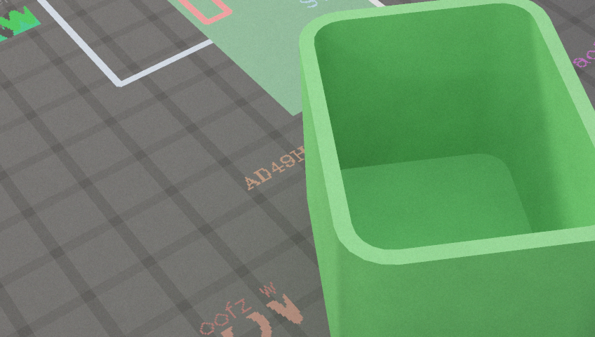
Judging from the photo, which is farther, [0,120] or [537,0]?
[537,0]

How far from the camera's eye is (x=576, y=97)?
12.11 inches

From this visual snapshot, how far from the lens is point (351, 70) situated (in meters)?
0.357

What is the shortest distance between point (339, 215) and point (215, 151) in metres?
0.140

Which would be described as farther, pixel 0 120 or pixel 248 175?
pixel 0 120

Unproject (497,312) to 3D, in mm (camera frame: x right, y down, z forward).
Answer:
(59, 43, 289)

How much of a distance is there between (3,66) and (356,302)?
24.4 cm

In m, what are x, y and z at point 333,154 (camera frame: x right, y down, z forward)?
(0.011, -0.004, 0.295)

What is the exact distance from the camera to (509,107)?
1.223ft

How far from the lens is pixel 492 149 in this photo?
1.292 feet

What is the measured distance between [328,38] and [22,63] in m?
0.178

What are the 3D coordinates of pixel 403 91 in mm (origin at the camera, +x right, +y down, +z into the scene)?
(40, -29, 368)

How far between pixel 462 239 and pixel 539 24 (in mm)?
86

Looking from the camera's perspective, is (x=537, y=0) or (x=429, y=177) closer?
(x=429, y=177)

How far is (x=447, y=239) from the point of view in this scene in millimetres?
368

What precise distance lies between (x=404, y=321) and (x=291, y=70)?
183 mm

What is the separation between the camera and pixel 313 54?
12.89 inches

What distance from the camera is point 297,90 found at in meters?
0.433

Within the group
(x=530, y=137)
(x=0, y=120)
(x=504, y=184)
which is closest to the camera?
(x=530, y=137)

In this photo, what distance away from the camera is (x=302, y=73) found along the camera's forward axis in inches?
12.93

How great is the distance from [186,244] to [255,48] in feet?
0.388

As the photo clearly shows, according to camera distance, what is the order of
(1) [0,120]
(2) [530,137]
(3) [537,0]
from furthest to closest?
(3) [537,0] → (1) [0,120] → (2) [530,137]

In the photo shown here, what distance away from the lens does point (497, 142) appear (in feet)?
1.278
